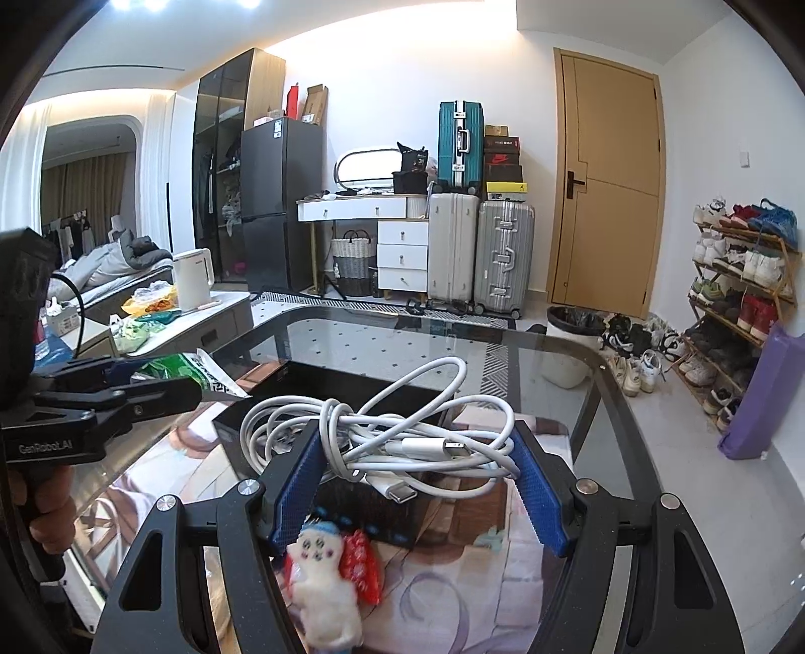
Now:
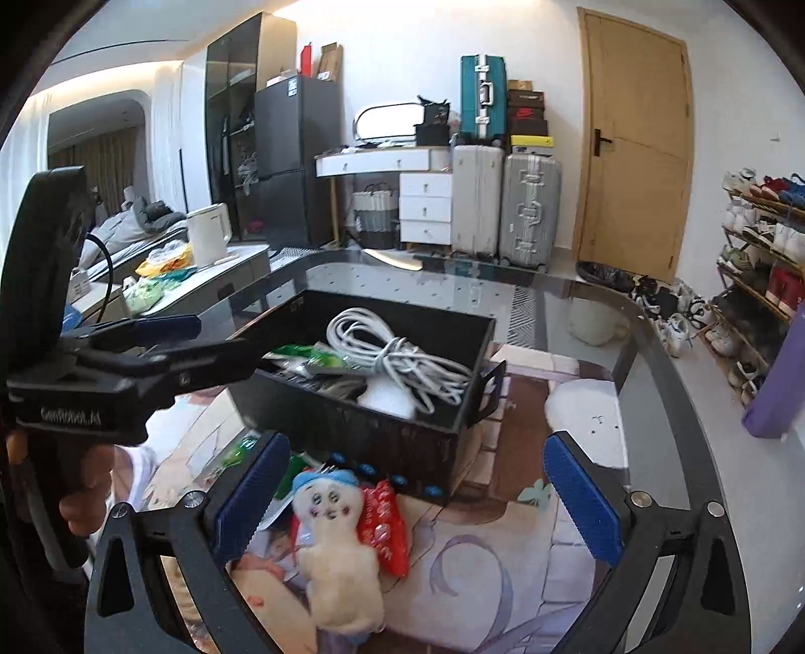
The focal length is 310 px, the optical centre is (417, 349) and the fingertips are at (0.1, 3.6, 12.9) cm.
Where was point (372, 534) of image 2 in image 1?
[351, 572]
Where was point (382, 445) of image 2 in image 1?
[356, 503]
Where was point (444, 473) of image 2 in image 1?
[407, 525]
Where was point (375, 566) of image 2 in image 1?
[354, 596]
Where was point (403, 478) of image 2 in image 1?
[375, 528]
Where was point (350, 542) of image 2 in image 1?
[334, 577]
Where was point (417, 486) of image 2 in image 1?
[388, 534]
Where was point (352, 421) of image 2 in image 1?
[333, 482]
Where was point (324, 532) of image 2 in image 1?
[313, 570]
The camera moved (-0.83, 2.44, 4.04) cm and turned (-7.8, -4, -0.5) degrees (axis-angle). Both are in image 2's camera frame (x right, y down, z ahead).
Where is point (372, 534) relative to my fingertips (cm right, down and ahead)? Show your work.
Match in image 1: (351, 572)
Lens distortion: too large to triangulate
Depth by eye ~ 13.8 cm
Right of the camera ~ -2.4 cm
Down from the camera ~ 9.6 cm
From the fingertips = (right, down, depth) - fingertips = (-2.4, 9.6, 13.8) - (0.1, 3.6, 12.9) = (-2.5, 6.0, 0.9) cm
If I closed now, would that point be between the fingertips? no
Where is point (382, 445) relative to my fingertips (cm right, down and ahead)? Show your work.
Match in image 1: (356, 503)
Lens distortion: too large to triangulate
Depth by eye ~ 15.9 cm
Right of the camera ~ -1.9 cm
Down from the camera ~ 5.1 cm
From the fingertips = (right, down, depth) - fingertips = (-1.9, 5.1, 15.9) - (0.1, 3.6, 12.9) = (-2.0, 1.5, 3.0) cm
If I closed now, would that point be between the fingertips? no
